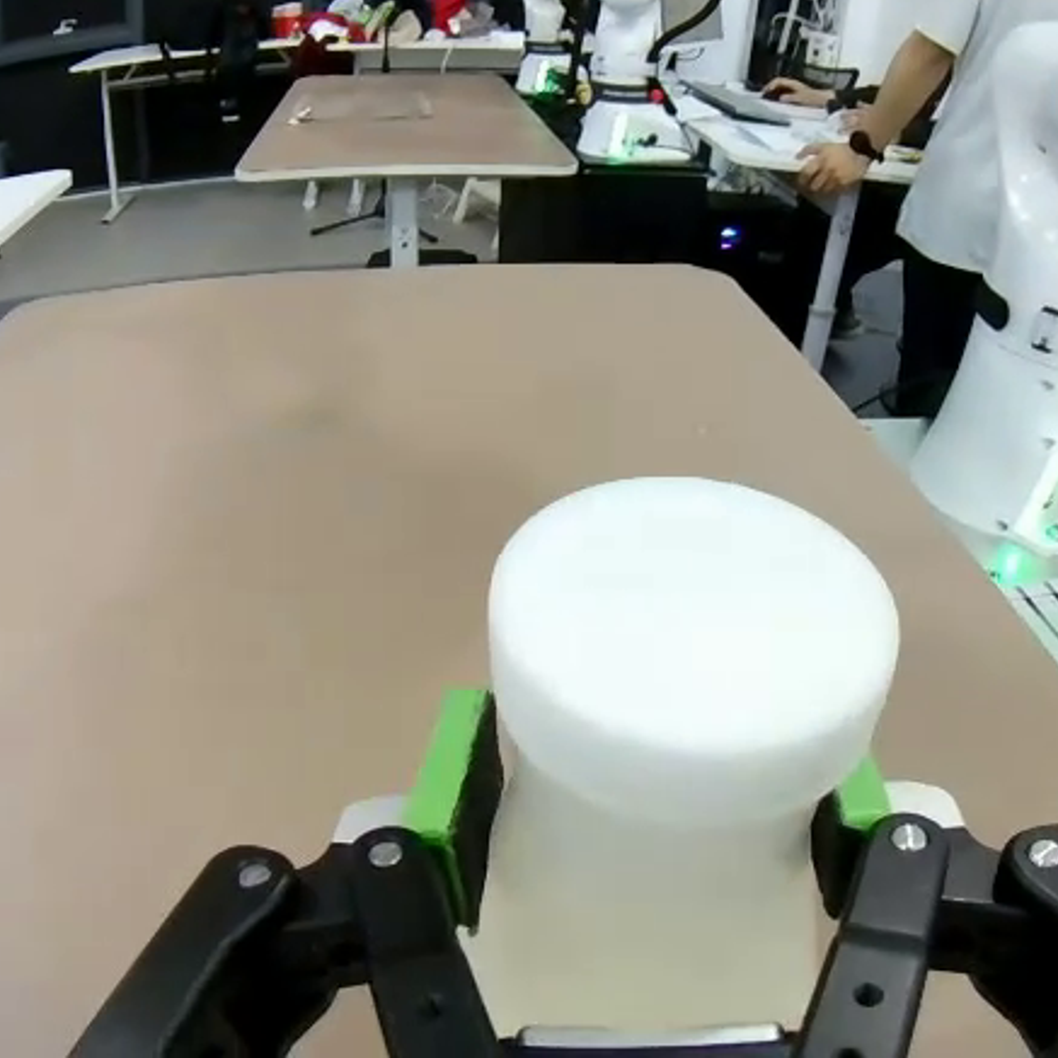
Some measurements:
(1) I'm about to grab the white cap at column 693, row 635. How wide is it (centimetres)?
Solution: ~5.2 cm
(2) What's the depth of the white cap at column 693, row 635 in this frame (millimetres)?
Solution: ~109 mm
